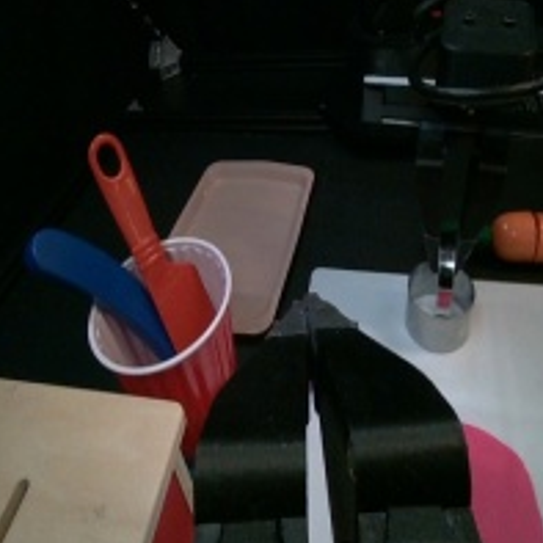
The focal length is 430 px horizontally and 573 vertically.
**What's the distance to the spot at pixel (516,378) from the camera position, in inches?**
13.0 in

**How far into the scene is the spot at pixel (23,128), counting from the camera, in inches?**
20.2 in

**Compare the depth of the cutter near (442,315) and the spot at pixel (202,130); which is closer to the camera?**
the cutter near (442,315)

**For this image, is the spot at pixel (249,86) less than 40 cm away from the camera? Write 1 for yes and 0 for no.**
0

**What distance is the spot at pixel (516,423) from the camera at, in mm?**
309 mm

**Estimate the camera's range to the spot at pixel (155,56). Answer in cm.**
76.1 cm

